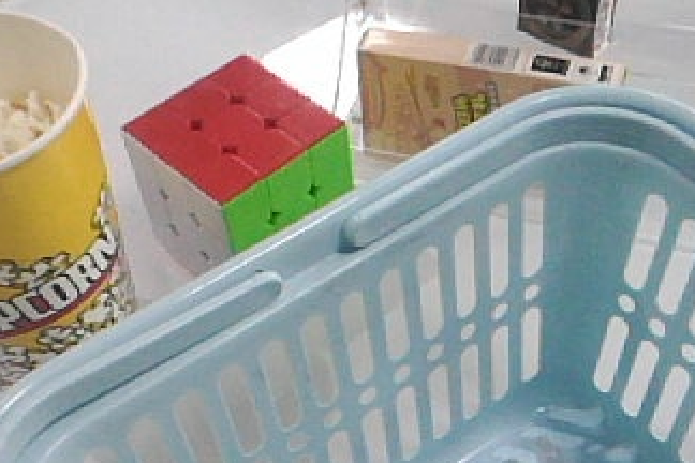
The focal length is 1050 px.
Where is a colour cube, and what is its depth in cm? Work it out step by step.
Position in the image: (237, 155)
Opposite edges: (149, 206), (320, 108)
Span in the image = √((320 − 149)² + (206 − 108)²) = 197 px
Actual span ≈ 11.4 cm
Depth = focal length × actual span ÷ span in the image = 1050 × 11.4 ÷ 197 = 60.8 cm
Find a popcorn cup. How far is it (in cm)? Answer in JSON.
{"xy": [9, 241], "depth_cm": 46.3}
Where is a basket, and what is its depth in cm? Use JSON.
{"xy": [590, 299], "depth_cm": 49.6}
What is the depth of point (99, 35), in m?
0.772
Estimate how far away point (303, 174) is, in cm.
56.3
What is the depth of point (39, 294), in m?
0.498
